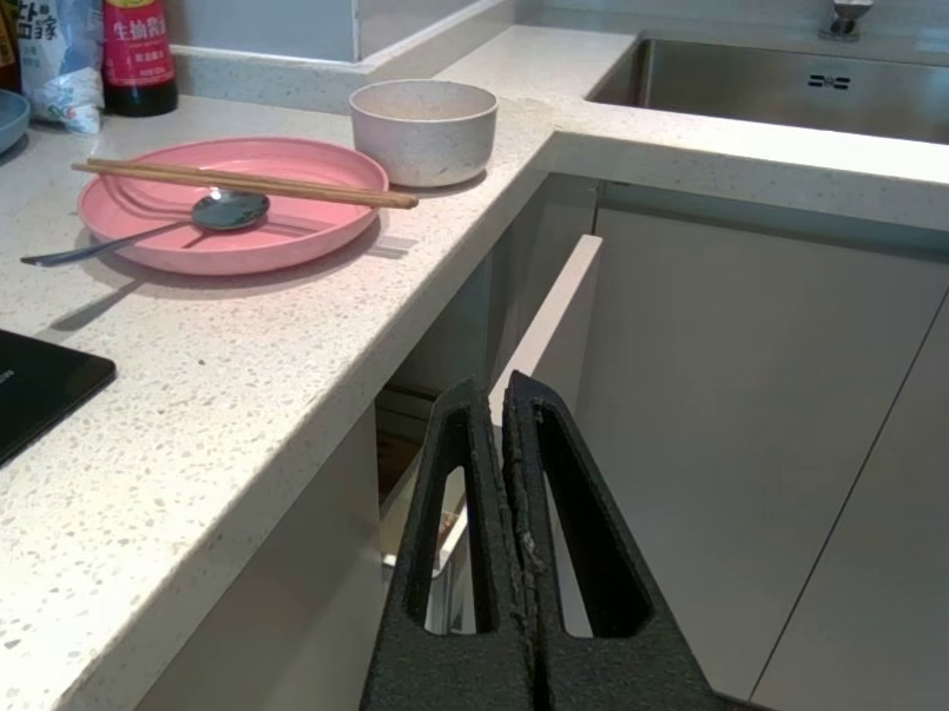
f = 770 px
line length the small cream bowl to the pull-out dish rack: 0.170 meters
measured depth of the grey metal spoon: 0.492 meters
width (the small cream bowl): 0.106 meters
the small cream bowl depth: 0.551 meters
